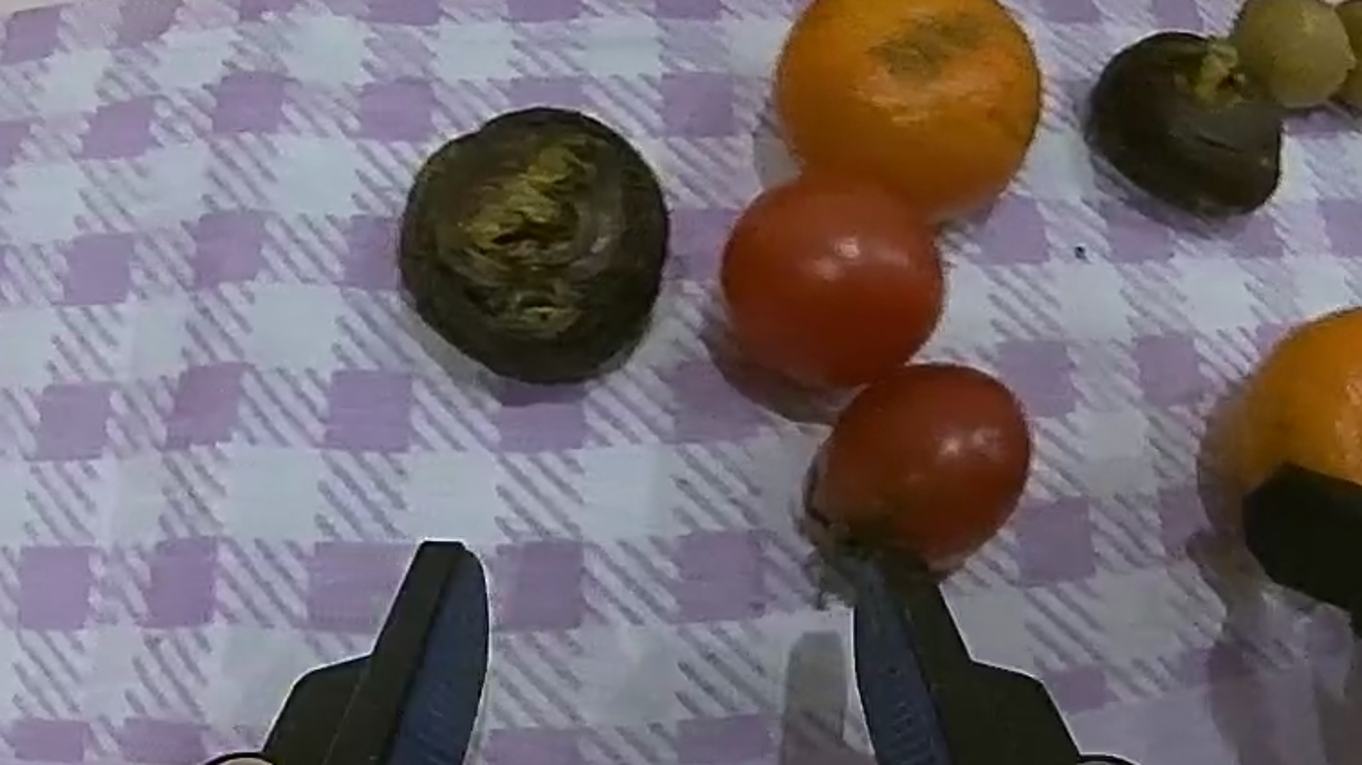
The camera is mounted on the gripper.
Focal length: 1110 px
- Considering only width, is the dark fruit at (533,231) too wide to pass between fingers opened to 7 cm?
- No
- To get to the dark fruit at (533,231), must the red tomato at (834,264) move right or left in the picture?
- Left
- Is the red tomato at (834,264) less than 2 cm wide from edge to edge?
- No
